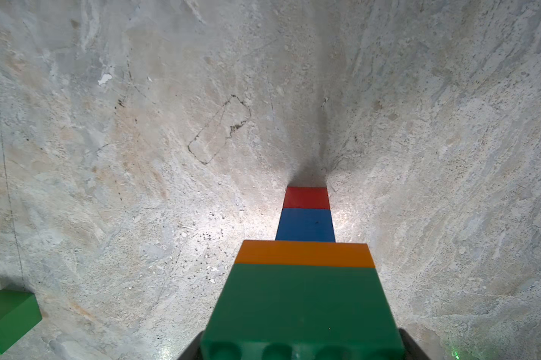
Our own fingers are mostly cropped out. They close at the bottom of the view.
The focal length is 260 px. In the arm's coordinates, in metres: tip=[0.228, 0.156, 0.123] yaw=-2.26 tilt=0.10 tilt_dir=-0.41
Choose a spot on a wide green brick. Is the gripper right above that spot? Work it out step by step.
Wide green brick: pixel (304, 309)
Where the gripper would land: (299, 345)
Error right in the image ≈ 0.002 m
Error up in the image ≈ 0.017 m
Image right, in the arm's axes = (cos(yaw), sin(yaw)) = (cos(-2.26), sin(-2.26)) = (-0.636, -0.772)
Image up, in the arm's axes = (-sin(yaw), cos(yaw)) = (0.772, -0.636)
Move = error right · image right + error up · image up = 0.002 · (-0.636, -0.772) + 0.017 · (0.772, -0.636) = (0.012, -0.012) m
Goal = tip + move = (0.228, 0.156) + (0.012, -0.012) = (0.240, 0.144) m
Length of the move = √(0.012² + (-0.012)²) = 0.017 m
Lined up (within 0.02 m)? 0.017 < 0.02, so yes
